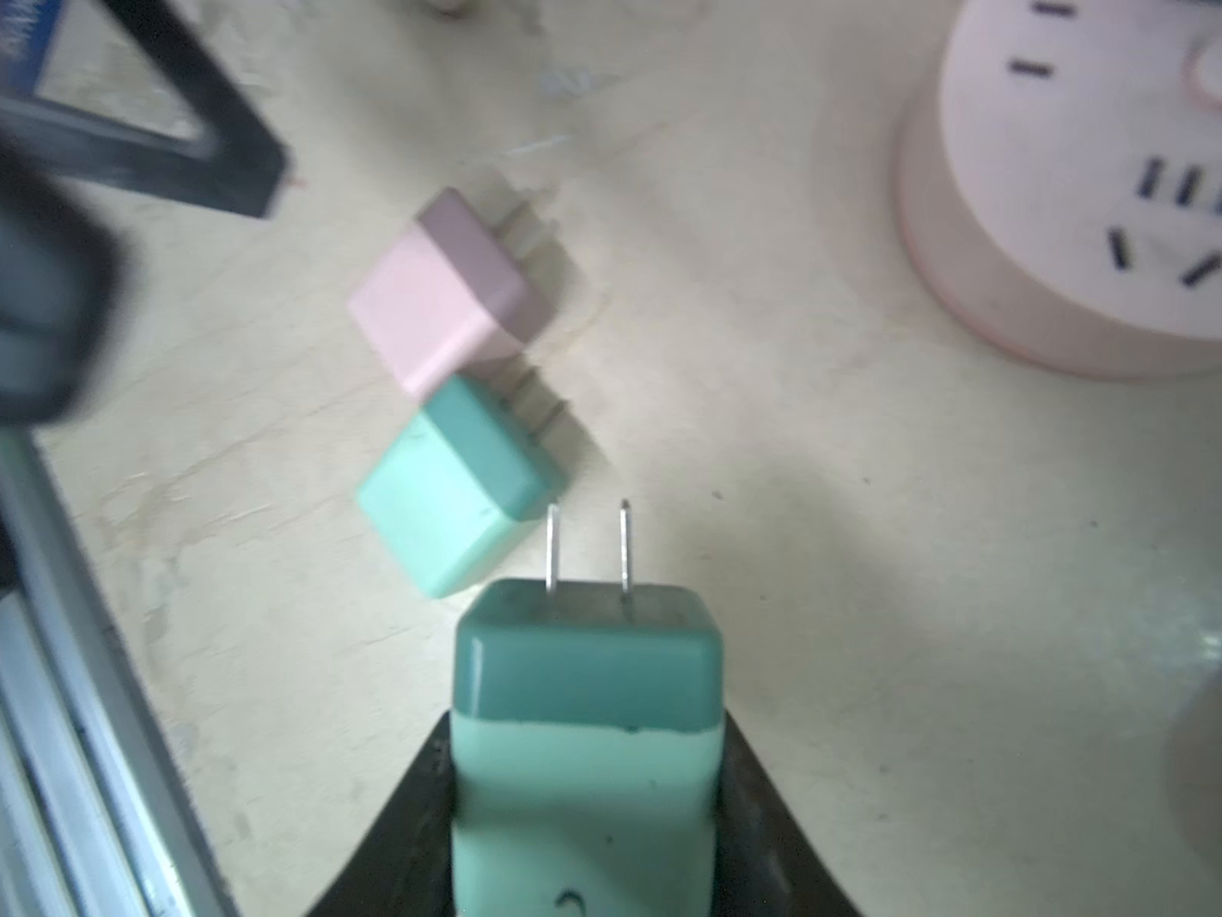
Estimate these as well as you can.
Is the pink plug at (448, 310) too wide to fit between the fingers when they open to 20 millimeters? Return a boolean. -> true
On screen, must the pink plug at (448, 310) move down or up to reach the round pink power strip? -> up
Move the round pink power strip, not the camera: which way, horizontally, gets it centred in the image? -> left
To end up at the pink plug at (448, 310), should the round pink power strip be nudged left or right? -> left
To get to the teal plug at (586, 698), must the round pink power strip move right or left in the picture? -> left
